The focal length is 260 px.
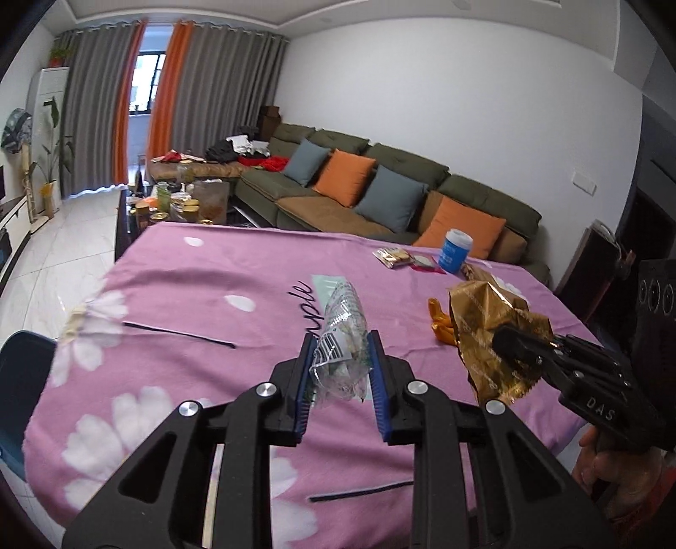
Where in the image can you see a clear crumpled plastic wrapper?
(342, 334)

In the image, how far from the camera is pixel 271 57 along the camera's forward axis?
2.892 m

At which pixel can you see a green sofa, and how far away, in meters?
[410,163], 2.040 meters

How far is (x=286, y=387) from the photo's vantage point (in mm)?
83

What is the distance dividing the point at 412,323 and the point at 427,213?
1.731 metres

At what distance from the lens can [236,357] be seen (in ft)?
0.702

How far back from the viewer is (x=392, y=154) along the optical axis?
217.5 centimetres

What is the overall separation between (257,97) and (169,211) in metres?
3.275

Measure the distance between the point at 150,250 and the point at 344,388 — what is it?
375mm

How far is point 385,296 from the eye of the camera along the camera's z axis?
0.393 metres

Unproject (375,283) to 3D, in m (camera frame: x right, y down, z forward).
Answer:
(0.059, 0.021, 0.416)

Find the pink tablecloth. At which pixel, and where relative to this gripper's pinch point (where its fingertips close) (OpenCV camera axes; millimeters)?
[190,296], offset (-172, -5, 134)

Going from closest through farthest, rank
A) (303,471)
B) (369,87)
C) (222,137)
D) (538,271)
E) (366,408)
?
(303,471) → (366,408) → (538,271) → (369,87) → (222,137)

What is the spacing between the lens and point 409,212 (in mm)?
1912

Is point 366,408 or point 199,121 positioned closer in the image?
point 366,408

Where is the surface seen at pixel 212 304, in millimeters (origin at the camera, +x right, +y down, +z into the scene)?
(-142, 38, 264)

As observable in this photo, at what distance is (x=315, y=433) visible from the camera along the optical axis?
0.553ft

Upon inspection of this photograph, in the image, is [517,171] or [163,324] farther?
[517,171]

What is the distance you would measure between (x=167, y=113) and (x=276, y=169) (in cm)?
195.2

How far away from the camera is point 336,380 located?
0.099 metres
